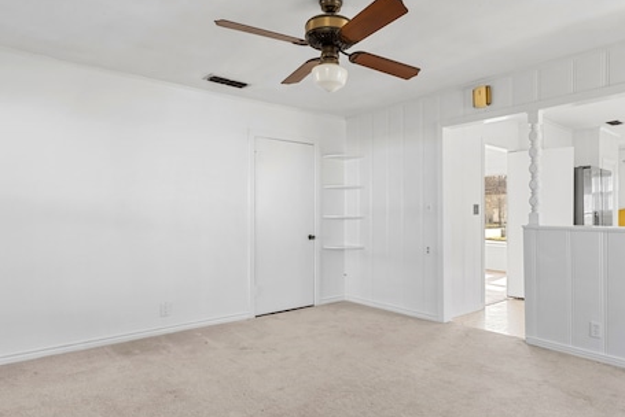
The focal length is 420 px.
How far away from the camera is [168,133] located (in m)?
4.57

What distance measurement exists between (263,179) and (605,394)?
13.0ft

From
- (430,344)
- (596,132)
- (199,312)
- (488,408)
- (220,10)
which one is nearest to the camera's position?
(488,408)

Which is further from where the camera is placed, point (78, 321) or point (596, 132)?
point (596, 132)

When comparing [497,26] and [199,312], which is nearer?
[497,26]

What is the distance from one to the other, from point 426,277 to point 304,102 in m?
2.56

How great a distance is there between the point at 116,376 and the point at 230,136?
274 cm

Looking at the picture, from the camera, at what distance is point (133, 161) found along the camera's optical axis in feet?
14.3

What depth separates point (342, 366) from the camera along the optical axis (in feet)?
10.9

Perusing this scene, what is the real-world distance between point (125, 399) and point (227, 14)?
268cm

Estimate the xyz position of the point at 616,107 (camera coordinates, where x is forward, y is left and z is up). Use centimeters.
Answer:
(515, -390, 129)

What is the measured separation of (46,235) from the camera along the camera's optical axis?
389 cm

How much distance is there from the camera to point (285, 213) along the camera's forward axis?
5361 mm

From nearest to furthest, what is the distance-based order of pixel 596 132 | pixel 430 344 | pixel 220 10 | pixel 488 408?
pixel 488 408, pixel 220 10, pixel 430 344, pixel 596 132

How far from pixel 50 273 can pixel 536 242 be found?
436 cm

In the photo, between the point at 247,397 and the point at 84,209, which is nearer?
the point at 247,397

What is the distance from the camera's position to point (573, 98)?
11.4 feet

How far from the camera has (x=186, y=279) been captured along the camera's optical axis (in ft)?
15.1

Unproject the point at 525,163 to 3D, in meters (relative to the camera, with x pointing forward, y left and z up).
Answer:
(5.70, -2.99, 0.62)

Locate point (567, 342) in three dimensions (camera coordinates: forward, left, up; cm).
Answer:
(346, -225, -118)

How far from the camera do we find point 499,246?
7.92m

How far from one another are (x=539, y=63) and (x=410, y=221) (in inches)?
84.6

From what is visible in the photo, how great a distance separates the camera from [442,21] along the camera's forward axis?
9.83 ft
